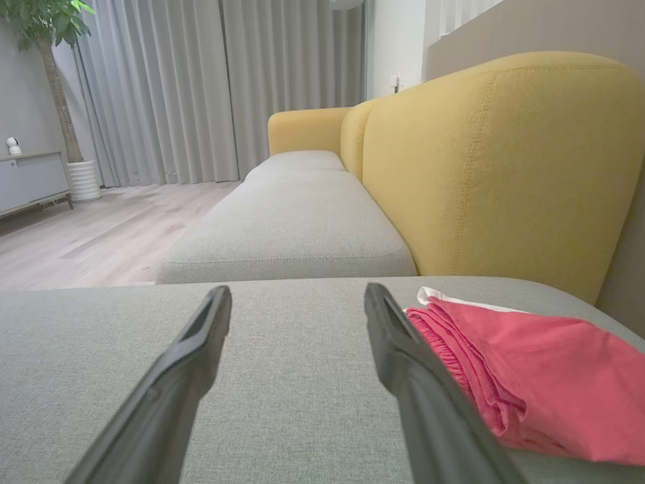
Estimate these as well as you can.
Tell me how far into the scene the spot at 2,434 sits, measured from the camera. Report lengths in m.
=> 0.215 metres
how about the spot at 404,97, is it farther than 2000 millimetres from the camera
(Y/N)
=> N
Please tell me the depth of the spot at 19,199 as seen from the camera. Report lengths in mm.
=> 2197 millimetres
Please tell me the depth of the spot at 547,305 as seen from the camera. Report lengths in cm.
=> 42.3 centimetres
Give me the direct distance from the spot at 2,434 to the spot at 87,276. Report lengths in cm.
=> 145.0 centimetres
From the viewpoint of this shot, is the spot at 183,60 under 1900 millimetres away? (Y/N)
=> N
